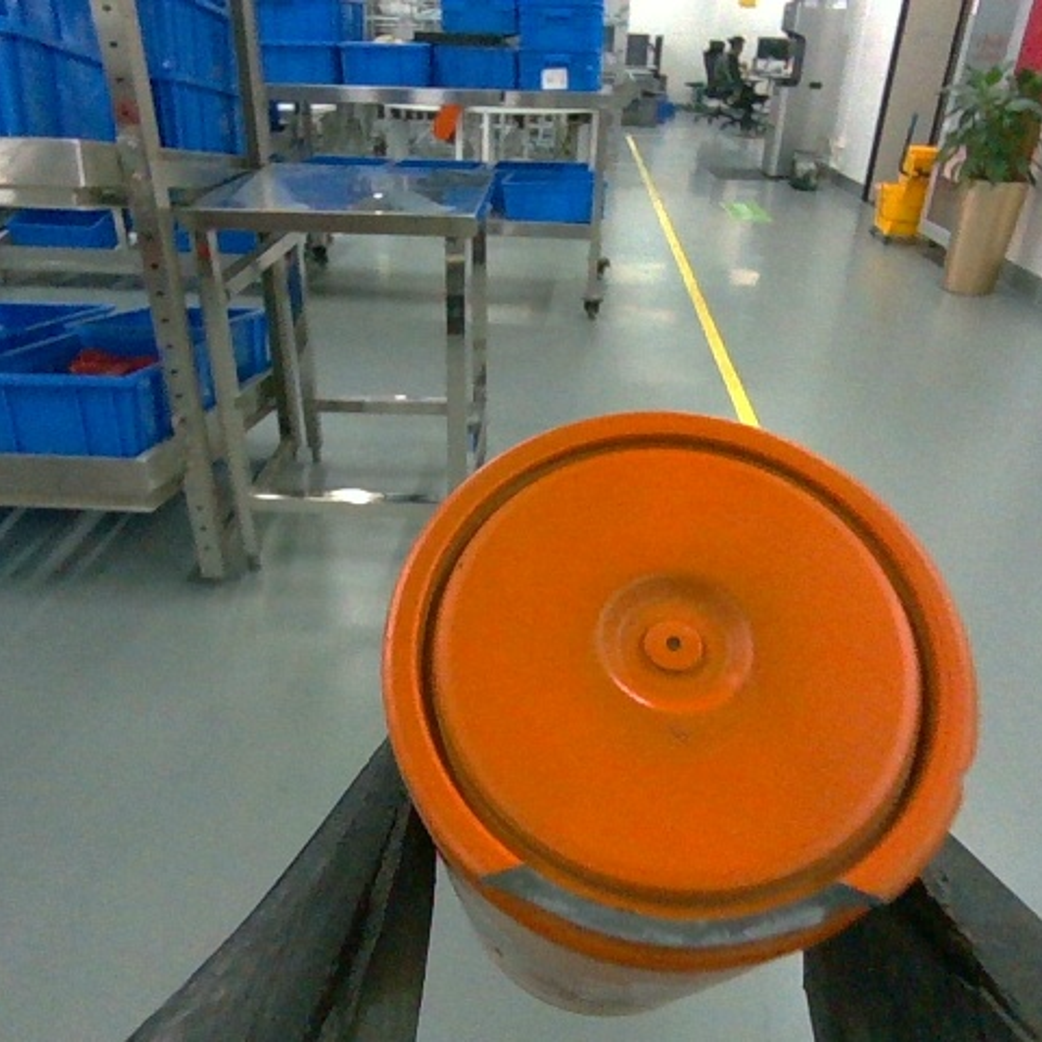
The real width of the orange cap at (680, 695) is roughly 45 millimetres.
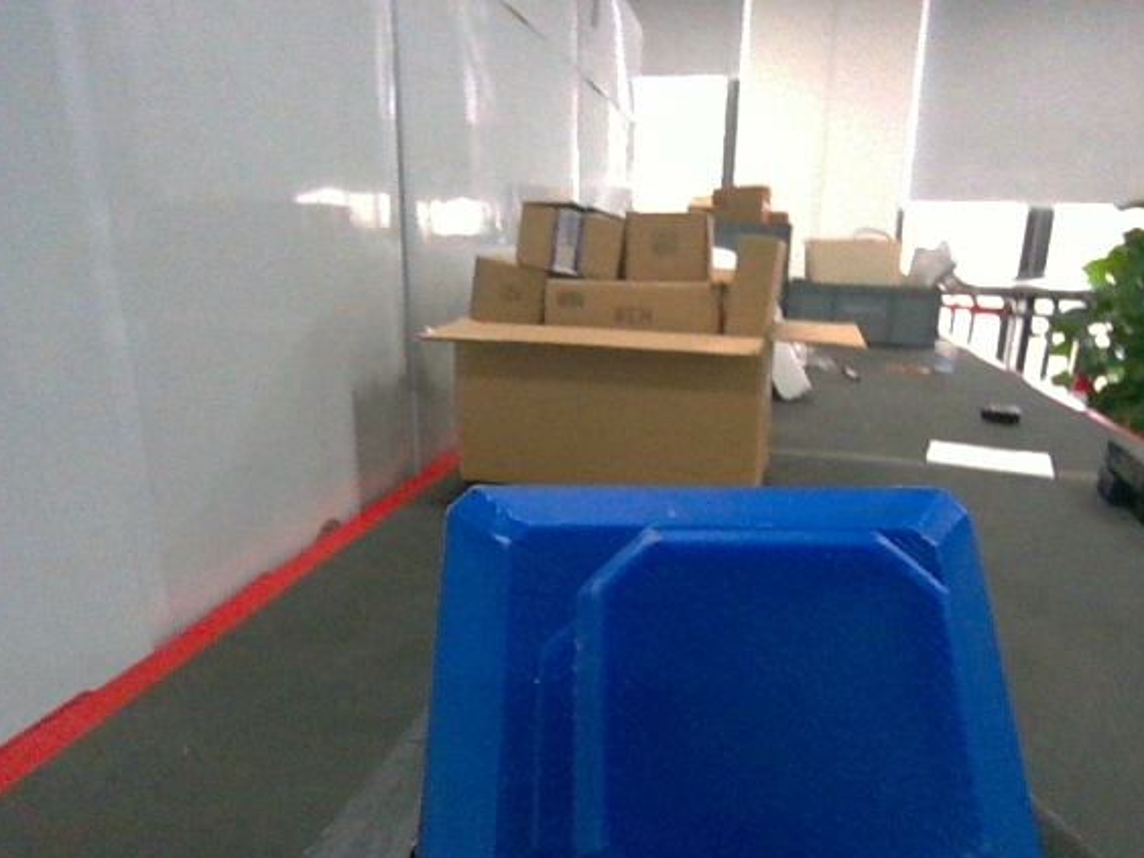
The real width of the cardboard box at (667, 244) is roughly 121 millimetres.
